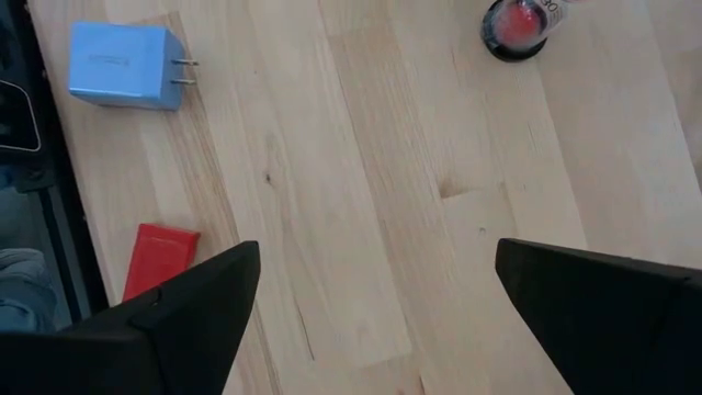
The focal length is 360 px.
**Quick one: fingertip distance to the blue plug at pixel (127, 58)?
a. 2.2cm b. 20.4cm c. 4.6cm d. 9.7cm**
b

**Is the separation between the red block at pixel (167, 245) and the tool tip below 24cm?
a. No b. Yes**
b

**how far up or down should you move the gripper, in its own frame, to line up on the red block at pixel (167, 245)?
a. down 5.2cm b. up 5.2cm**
a

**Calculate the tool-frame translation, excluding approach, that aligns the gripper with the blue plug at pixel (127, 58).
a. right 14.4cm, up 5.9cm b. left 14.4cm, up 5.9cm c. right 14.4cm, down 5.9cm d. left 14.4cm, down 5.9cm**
b

